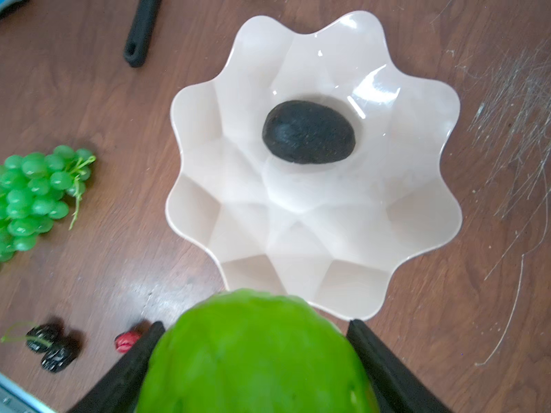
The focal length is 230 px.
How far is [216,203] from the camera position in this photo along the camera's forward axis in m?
0.222

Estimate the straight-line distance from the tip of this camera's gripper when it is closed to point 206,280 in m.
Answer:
0.186

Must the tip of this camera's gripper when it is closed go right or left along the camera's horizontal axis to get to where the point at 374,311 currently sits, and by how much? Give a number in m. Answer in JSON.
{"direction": "right", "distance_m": 0.085}

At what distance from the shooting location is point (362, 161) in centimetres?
25.1

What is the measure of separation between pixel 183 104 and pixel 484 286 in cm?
34.7

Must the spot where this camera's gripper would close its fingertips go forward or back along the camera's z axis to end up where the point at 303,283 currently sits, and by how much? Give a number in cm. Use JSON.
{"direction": "forward", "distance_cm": 10.5}

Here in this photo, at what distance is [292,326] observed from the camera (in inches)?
2.84

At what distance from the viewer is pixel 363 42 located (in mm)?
224

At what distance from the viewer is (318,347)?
71 mm

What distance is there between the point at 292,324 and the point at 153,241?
246mm

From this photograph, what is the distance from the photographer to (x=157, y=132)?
271 mm

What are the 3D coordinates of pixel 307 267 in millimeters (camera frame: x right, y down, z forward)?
(27, 51, 212)

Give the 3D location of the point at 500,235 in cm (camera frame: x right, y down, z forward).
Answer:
(23.2, 2.8, 26.2)

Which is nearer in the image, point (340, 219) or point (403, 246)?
point (403, 246)

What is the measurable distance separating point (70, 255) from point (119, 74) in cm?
22.2

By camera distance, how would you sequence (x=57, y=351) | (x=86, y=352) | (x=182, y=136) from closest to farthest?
1. (x=182, y=136)
2. (x=57, y=351)
3. (x=86, y=352)

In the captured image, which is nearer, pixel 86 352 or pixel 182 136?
pixel 182 136

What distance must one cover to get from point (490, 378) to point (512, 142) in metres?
0.228

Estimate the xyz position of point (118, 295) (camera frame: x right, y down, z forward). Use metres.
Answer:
(-0.189, 0.100, 0.265)

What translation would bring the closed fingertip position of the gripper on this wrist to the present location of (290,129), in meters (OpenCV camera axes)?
(0.021, -0.112, 0.109)

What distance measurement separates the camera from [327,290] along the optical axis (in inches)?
7.81

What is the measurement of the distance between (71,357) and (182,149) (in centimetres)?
26.3

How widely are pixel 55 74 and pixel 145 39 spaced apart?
5.28 inches

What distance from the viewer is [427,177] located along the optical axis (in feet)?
0.714

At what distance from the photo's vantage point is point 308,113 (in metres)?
0.207

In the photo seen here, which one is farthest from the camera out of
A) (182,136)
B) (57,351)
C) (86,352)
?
(86,352)

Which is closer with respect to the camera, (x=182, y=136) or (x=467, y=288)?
(x=182, y=136)
